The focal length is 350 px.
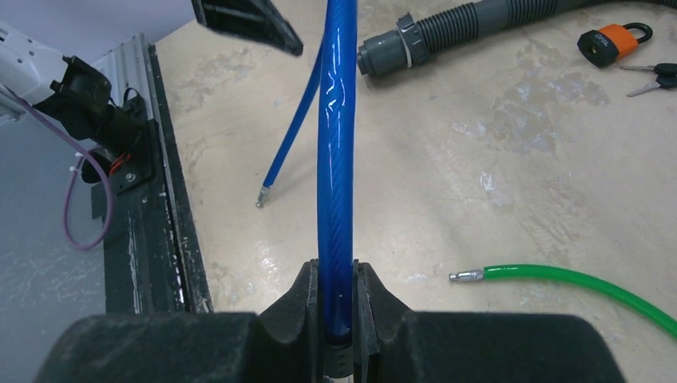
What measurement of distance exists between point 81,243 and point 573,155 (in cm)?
67.6

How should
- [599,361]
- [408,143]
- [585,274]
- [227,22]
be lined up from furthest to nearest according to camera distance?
[408,143], [585,274], [227,22], [599,361]

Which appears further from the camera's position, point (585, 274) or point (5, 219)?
point (5, 219)

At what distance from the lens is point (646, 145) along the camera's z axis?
35.7cm

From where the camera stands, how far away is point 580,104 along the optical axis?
15.59 inches

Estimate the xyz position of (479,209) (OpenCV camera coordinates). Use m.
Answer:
(0.148, 0.015, 0.379)

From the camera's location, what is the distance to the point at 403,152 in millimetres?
437

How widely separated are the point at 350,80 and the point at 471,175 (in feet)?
1.038

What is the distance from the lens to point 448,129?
0.432m

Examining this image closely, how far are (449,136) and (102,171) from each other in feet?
1.679

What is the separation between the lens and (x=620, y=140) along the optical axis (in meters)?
0.367

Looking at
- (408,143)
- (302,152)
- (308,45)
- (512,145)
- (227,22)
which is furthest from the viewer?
(308,45)

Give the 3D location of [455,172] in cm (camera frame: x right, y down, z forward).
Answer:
(13.0, -2.7, 40.6)

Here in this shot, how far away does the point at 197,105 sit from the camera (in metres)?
0.593

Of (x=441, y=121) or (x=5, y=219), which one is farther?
(x=5, y=219)

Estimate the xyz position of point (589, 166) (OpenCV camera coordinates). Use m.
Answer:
(0.261, -0.031, 0.365)

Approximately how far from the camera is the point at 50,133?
672 millimetres

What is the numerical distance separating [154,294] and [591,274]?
0.500m

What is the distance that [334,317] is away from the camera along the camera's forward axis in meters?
0.119

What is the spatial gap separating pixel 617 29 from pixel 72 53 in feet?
3.119

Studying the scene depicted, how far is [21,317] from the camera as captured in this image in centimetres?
49.3

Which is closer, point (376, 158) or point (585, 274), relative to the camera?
point (585, 274)

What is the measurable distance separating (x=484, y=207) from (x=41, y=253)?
65.2 cm
